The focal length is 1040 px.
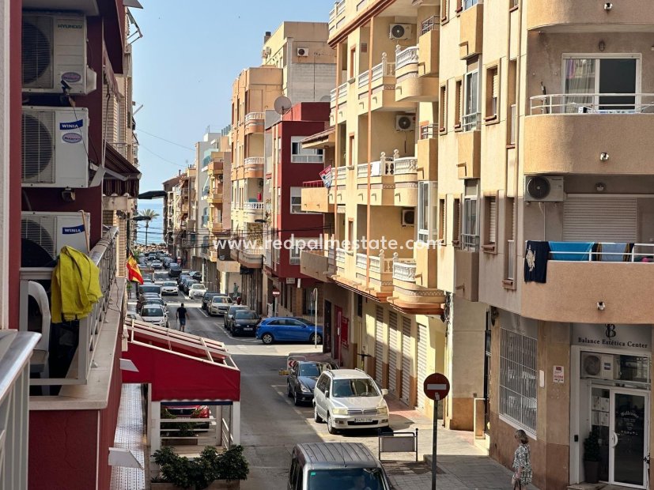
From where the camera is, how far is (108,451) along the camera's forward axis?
12.9 m

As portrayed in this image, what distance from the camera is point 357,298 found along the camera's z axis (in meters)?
40.3

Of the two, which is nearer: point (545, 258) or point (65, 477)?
point (65, 477)

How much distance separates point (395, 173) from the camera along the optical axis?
105 ft

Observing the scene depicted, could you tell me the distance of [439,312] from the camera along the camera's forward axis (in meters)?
27.9

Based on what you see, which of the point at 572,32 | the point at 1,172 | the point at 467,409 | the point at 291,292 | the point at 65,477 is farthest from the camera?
the point at 291,292

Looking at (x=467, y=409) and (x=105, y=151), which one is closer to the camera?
(x=105, y=151)

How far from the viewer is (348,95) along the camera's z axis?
123ft

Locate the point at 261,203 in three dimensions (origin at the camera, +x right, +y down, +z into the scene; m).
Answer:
(-4.22, -2.67, 66.69)

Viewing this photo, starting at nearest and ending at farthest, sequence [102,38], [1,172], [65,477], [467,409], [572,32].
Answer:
1. [1,172]
2. [65,477]
3. [102,38]
4. [572,32]
5. [467,409]

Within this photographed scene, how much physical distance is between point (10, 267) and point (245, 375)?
32.2 meters

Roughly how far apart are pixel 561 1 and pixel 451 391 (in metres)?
12.0

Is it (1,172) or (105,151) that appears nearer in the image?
(1,172)

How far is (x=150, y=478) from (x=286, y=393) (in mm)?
15033

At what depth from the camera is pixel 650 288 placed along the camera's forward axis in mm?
18246

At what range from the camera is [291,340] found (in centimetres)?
5081

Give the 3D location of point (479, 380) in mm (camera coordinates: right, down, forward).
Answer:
(4010, 3563, 27263)

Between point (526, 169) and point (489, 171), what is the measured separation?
277 cm

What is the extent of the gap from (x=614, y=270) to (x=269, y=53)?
2482 inches

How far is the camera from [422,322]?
30.4 metres

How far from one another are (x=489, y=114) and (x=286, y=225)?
34.7 metres

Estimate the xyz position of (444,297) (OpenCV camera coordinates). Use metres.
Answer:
(3.13, 1.41, 27.76)

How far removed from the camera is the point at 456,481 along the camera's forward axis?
69.4ft
